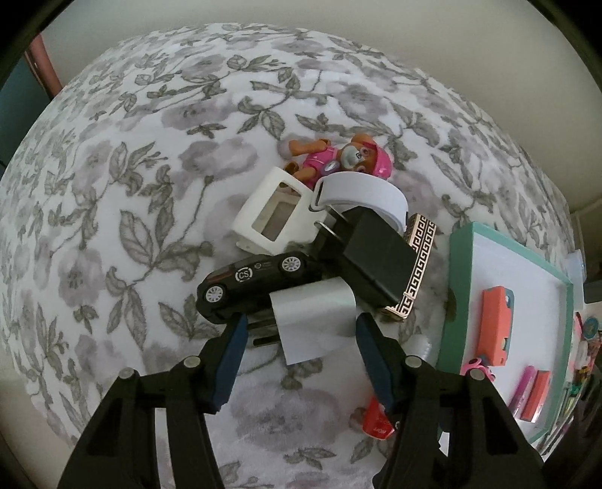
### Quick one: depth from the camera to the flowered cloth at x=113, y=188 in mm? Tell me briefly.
About 153 millimetres from the camera.

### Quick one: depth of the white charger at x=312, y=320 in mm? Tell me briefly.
About 112 millimetres from the camera.

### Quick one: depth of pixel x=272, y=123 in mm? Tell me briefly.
About 181 millimetres from the camera.

